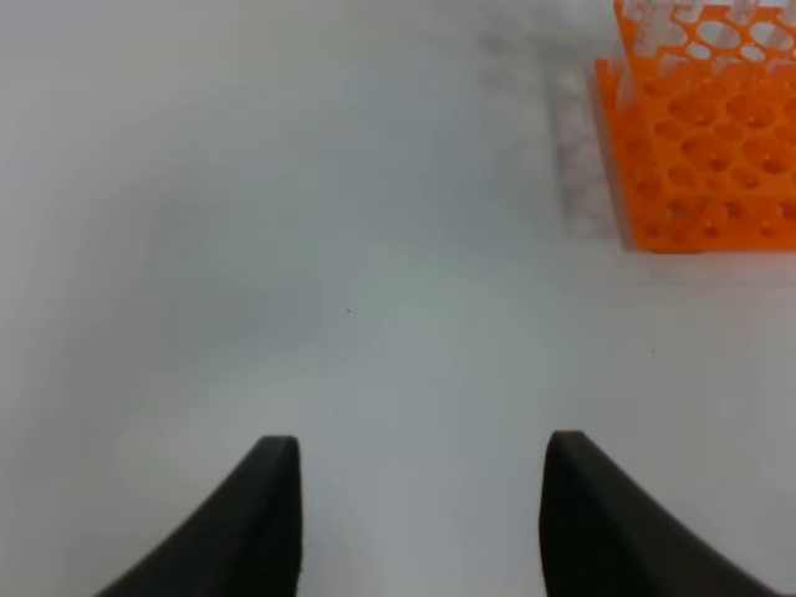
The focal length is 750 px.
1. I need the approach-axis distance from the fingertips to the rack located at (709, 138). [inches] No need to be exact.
14in ahead.
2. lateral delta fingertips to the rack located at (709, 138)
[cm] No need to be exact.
From here, 18cm right.
